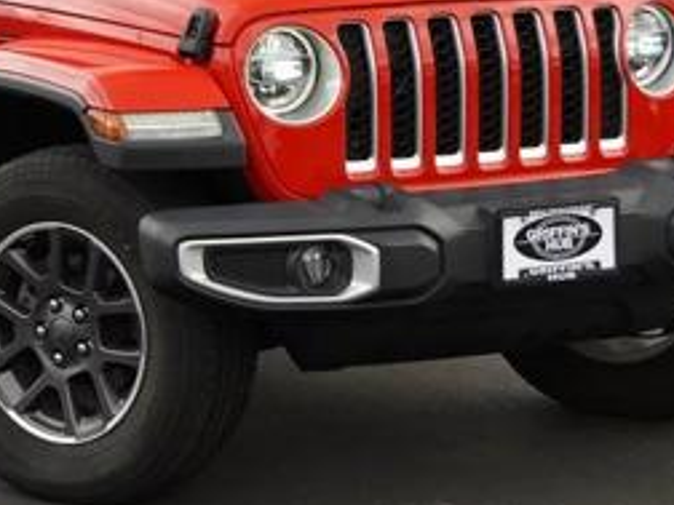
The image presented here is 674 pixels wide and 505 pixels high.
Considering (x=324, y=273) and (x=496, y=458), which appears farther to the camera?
(x=496, y=458)

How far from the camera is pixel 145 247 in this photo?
4.93 m

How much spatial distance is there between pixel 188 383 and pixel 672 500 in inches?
50.0

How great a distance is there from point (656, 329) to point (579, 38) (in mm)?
858

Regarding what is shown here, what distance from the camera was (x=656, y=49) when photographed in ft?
18.5

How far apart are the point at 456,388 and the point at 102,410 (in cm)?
157

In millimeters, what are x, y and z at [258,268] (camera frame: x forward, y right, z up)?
(4942, -170, -35)

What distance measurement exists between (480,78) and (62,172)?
0.99 metres

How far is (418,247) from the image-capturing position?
4.97 m

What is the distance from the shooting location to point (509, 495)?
5.64 m

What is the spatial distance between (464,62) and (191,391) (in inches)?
38.5

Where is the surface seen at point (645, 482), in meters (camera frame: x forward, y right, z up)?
(5.76, 0.76, -0.57)

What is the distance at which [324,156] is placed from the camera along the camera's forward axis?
5.14 m

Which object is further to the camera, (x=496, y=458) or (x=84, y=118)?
(x=496, y=458)

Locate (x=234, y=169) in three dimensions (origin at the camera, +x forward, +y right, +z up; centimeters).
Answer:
(518, -23, 19)

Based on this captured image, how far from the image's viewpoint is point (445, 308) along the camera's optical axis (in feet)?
16.9

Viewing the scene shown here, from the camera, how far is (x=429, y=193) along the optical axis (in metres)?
5.22

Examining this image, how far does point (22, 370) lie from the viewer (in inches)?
219

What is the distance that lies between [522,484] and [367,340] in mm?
773

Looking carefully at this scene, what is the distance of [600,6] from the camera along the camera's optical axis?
5.52m
